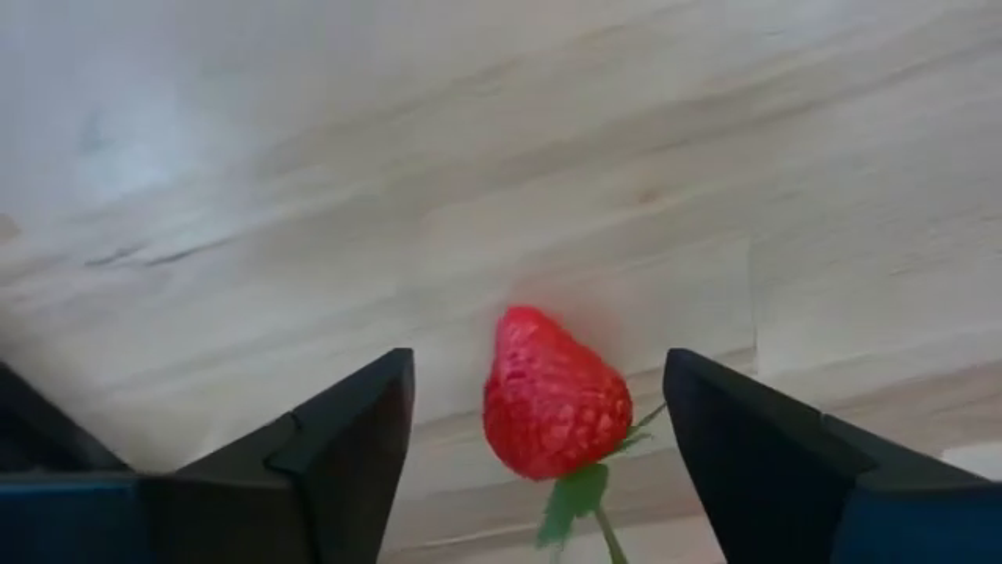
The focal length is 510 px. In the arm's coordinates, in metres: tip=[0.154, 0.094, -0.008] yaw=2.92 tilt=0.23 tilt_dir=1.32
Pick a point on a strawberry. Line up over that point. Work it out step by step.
Strawberry: at (558, 404)
Going straight down, the gripper lands at: (551, 375)
Gap right in the image ~ 0.001 m
Gap up in the image ~ 0.002 m
Image right, in the arm's axes = (cos(yaw), sin(yaw)) = (cos(2.92), sin(2.92)) = (-0.976, 0.220)
Image up, in the arm's axes = (-sin(yaw), cos(yaw)) = (-0.220, -0.976)
Move = gap right * image right + gap up * image up = 0.001 * (-0.976, 0.220) + 0.002 * (-0.220, -0.976) = (-0.001, -0.002) m
Goal = tip + move = (0.154, 0.094) + (-0.001, -0.002) = (0.153, 0.092) m
Distance to move = sqrt((-0.001)**2 + (-0.002)**2) = 0.002 m
Lined up before the move (within 0.02 m)? 0.002 < 0.02, so yes
